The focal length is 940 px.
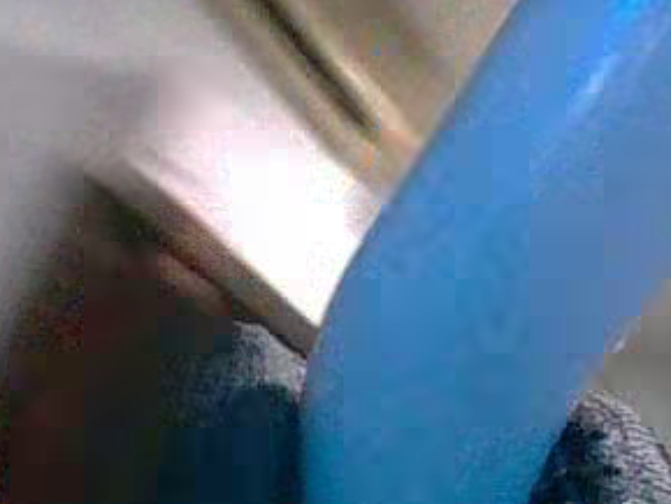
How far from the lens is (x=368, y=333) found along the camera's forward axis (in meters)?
0.072

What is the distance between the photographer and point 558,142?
70 millimetres

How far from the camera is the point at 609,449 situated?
0.071 metres

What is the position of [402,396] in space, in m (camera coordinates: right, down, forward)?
(0.005, 0.011, 0.070)

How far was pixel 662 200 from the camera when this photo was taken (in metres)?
0.072

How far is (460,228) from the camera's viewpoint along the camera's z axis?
0.069 m

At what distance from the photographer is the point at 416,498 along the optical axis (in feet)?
0.231

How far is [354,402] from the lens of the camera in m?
0.071

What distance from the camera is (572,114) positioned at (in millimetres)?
70

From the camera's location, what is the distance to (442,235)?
0.070 meters
